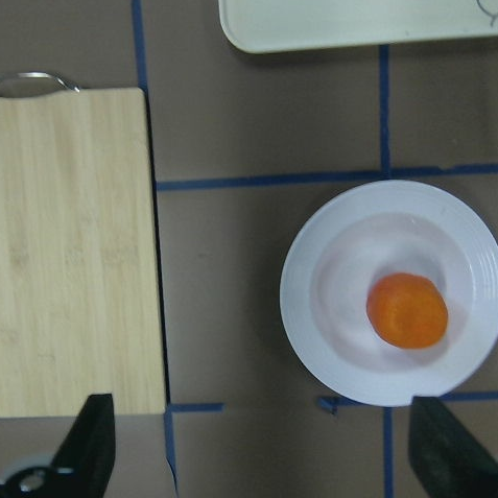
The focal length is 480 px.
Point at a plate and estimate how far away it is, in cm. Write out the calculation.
Position in the image: (379, 229)
Endpoints: (393, 181), (393, 405)
Size in the image = 405 − 181 = 224 px
Real size ≈ 22.7 cm
Distance from the camera = focal length × real size ÷ size in the image = 480 × 22.7 ÷ 224 = 48.6 cm
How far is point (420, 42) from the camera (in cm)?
47.3
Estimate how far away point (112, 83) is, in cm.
48.8
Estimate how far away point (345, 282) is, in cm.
50.2
